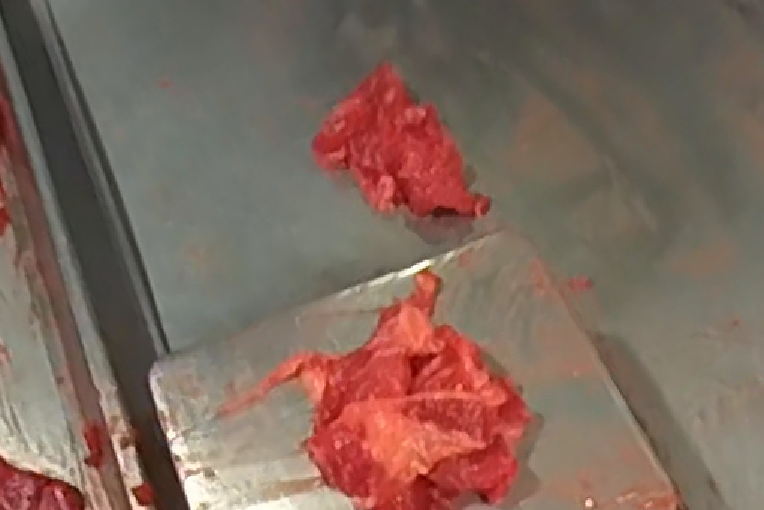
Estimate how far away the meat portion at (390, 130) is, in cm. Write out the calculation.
Opposite edges: (356, 88), (483, 215)
Actual span ≈ 13.3 cm
Apparent span = √((483 − 356)² + (215 − 88)²) = 180 px
Focal length ≈ 970 px
Depth = focal length × actual span / apparent span = 970 × 13.3 / 180 = 71.7 cm
